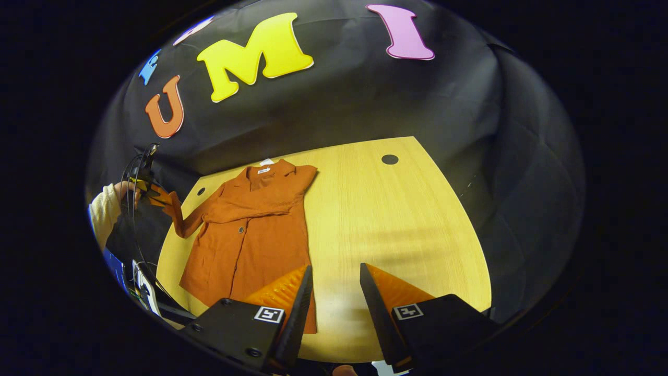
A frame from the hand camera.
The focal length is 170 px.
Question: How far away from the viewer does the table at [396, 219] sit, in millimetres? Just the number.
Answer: 360

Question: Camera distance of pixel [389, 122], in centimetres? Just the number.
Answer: 53.6

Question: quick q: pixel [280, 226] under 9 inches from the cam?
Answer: no

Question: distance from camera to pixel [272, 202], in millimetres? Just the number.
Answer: 458

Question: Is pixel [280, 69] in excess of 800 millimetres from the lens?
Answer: no

